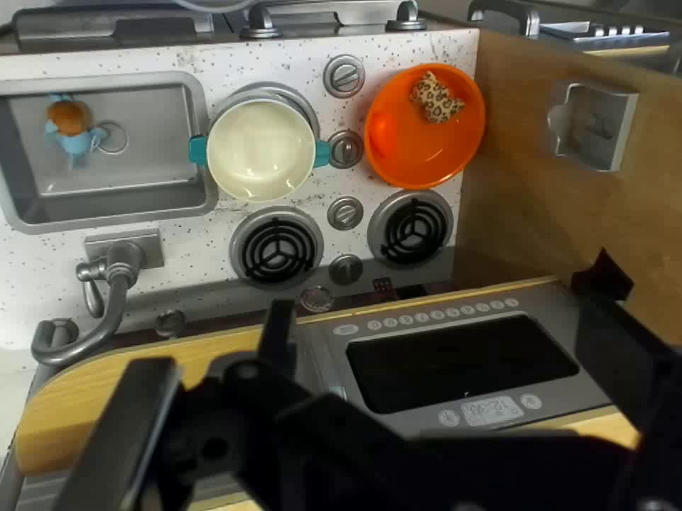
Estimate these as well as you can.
Okay, the wooden side panel at (607, 227) versus the orange bowl at (418, 153): which one's closer to the camera? Answer in a sentence.
Answer: Between the wooden side panel at (607, 227) and the orange bowl at (418, 153), the one more in the foreground is the wooden side panel.
How far away does the sink at (160, 128) sit from the point where this was shot? Answer in a sentence.
Answer: From the viewpoint of this photo, the sink at (160, 128) is 27 inches away.
What's the straight distance from the blue-and-brown toy at (70, 128) over to the surface at (138, 446)? Answer in a sentence.
Answer: The distance of the blue-and-brown toy at (70, 128) from the surface at (138, 446) is about 26 inches.
What's the distance to the pot at (261, 146) from the camera position? Answer in a sentence.
Answer: From the lens, the pot at (261, 146) is about 25 inches away.
Give me the range from the camera to the spotted toy at (434, 97). Answer in a sentence.
Answer: The camera depth at the spotted toy at (434, 97) is 26 inches.
Between the wooden side panel at (607, 227) and the surface at (77, 233), how far is it? Answer in a sentence.
Answer: distance from the surface at (77, 233) to the wooden side panel at (607, 227) is roughly 24 inches
